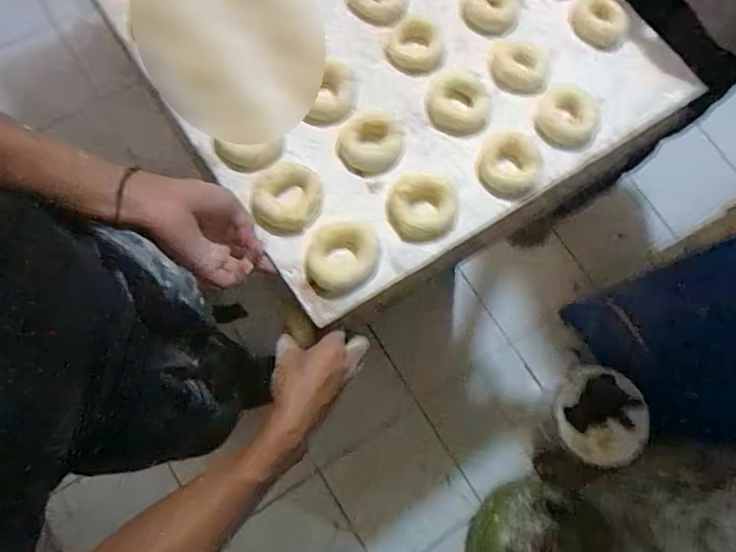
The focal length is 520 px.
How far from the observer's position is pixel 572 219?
1.405 meters

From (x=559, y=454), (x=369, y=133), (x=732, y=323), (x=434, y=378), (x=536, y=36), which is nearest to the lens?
(x=369, y=133)

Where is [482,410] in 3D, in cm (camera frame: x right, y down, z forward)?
(30.5, 35.7, 139.2)

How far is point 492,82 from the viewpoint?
625mm

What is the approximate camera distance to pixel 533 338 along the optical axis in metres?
1.399

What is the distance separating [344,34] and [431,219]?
0.266 m

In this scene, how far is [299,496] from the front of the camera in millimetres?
1365

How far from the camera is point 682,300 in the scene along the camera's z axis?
47.86 inches

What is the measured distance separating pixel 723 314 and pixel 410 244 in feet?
3.139

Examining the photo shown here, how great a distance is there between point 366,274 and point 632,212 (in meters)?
1.070

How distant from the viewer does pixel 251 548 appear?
1.311m

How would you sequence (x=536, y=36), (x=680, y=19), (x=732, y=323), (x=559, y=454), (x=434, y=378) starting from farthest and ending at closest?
(x=434, y=378)
(x=559, y=454)
(x=732, y=323)
(x=680, y=19)
(x=536, y=36)

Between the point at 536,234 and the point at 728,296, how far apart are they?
471 mm

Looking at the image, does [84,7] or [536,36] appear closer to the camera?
[536,36]

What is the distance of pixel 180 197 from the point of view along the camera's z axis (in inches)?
17.03

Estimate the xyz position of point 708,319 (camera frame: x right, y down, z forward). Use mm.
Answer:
(758, 97, 1166)

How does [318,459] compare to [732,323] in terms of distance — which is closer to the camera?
[732,323]

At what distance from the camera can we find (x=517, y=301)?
4.719 ft

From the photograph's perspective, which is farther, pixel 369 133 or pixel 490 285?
pixel 490 285

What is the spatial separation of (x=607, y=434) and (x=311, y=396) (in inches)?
38.54

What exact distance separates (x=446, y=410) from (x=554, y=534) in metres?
0.385

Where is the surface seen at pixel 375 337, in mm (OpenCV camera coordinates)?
(19, 167, 1428)

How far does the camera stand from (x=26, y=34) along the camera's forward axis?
1509 millimetres
